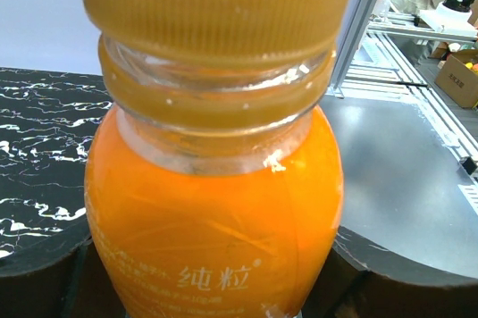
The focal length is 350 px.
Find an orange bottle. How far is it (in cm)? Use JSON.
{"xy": [214, 176], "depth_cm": 6.4}
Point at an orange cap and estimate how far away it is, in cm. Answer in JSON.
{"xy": [232, 4], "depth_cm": 4.4}
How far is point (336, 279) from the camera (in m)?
0.084
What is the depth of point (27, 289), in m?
0.062
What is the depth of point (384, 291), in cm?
6.4
